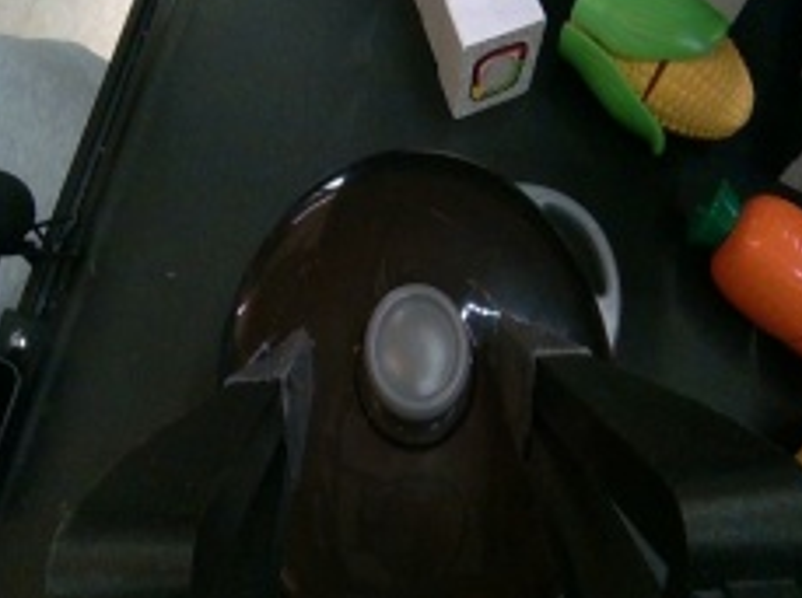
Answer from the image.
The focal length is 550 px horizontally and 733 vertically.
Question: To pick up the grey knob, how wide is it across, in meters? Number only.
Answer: 0.032

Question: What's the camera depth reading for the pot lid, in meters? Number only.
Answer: 0.160

